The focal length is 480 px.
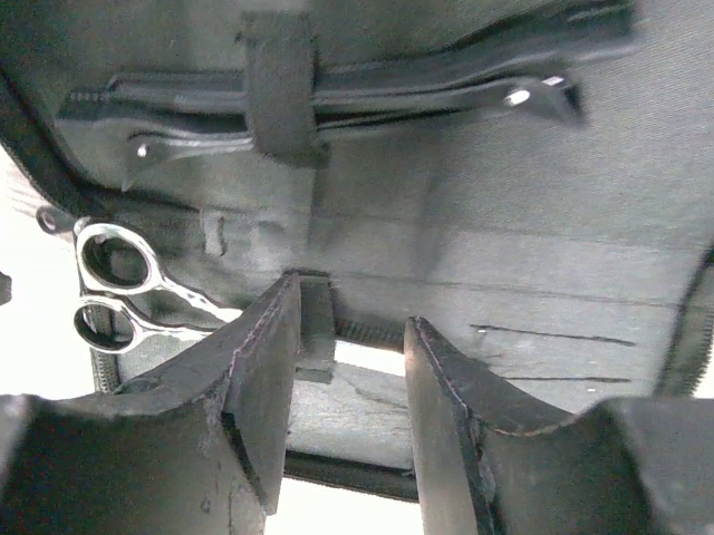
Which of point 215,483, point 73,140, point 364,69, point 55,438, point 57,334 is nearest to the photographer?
point 55,438

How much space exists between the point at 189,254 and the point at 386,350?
0.075m

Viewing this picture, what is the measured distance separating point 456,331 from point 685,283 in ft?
0.241

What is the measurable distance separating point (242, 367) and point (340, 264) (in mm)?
71

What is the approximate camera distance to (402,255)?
157 mm

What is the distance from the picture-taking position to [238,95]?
11.4 cm

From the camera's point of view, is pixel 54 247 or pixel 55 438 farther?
pixel 54 247

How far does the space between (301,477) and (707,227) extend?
0.174 metres

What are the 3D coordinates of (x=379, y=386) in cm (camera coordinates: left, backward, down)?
(-0.8, -18.1, 4.5)

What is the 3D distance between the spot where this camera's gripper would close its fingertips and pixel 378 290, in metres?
0.020

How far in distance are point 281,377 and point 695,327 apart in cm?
13.1

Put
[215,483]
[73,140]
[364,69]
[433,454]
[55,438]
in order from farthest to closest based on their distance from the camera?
1. [73,140]
2. [364,69]
3. [433,454]
4. [215,483]
5. [55,438]

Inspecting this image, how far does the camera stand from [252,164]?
14.7cm

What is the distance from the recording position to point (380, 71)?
0.354 feet

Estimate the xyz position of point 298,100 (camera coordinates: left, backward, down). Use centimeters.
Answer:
(1.3, -11.0, -3.8)

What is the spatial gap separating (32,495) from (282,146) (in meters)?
0.097

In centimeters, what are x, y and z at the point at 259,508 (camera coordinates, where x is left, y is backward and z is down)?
(1.9, -9.3, 4.7)

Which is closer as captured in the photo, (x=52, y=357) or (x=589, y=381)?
(x=589, y=381)

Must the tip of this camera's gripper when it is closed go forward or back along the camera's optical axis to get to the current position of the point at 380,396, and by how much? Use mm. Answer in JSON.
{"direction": "forward", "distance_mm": 34}

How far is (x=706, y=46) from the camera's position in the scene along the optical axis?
0.388ft

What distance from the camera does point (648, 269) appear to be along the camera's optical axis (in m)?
0.155

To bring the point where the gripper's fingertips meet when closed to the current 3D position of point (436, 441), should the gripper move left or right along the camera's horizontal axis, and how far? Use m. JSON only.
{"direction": "right", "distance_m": 0.017}

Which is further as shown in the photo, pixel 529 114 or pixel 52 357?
pixel 52 357

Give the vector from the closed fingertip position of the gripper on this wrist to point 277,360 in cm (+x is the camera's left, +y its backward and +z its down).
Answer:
(1.6, 3.5, 0.5)

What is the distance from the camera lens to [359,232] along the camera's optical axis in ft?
0.509

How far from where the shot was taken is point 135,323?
6.73 inches

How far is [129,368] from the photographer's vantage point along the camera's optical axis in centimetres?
19.2
